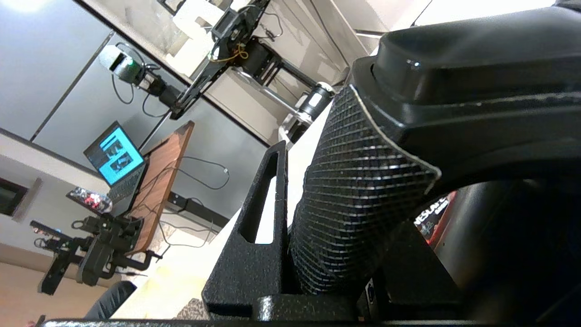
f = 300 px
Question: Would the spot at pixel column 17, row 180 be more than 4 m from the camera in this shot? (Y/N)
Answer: N

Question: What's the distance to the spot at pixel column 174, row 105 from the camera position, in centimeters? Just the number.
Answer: 119.9

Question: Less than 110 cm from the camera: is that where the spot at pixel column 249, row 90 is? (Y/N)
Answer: N

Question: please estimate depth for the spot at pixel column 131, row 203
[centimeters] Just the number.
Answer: 110.9

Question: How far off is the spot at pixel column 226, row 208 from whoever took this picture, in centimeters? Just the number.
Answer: 184.0

